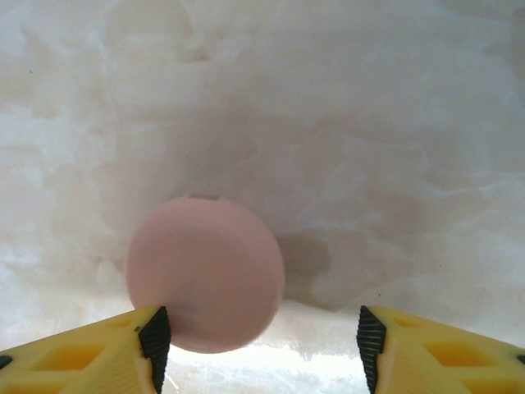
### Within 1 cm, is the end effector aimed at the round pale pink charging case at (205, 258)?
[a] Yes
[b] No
[b]

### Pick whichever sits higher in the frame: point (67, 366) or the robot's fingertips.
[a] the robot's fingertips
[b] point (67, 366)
[a]

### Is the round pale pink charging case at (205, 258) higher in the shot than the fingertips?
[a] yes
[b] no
[a]

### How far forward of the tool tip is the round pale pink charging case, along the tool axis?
0.5 cm

